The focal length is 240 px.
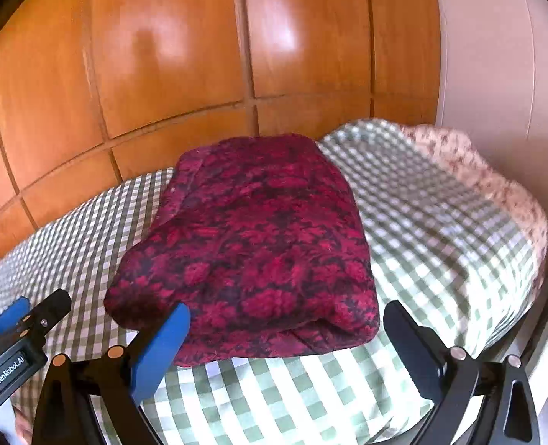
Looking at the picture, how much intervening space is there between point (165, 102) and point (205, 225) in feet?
1.682

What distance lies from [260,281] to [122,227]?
387mm

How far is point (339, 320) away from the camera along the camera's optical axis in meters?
0.138

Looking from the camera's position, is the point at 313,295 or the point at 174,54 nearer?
the point at 313,295

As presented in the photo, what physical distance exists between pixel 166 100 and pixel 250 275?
0.572 m

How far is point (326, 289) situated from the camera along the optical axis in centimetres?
14.2

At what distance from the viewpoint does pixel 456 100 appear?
0.705 meters

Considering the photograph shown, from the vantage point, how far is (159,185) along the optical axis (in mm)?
523

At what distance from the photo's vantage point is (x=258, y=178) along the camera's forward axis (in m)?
0.219

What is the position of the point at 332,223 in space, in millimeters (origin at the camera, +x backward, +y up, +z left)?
(-181, 0, -45)

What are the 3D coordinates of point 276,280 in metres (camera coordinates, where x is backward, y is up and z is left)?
(-0.145, -0.036, -0.001)

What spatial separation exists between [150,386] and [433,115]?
1223 mm

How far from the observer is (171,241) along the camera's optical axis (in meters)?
0.168

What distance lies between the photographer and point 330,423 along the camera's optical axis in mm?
146

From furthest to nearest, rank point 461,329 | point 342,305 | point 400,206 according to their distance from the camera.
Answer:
point 400,206 → point 461,329 → point 342,305

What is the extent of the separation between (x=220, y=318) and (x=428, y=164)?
0.599 m

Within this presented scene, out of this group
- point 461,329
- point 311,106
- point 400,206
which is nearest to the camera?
point 461,329

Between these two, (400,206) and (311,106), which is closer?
(400,206)

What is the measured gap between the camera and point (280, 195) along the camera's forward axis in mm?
202

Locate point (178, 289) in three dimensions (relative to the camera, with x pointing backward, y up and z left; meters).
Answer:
(-0.147, -0.045, 0.066)

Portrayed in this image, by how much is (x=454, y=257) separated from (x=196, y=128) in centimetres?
64.0

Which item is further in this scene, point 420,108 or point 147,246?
point 420,108

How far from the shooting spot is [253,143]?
0.282 metres
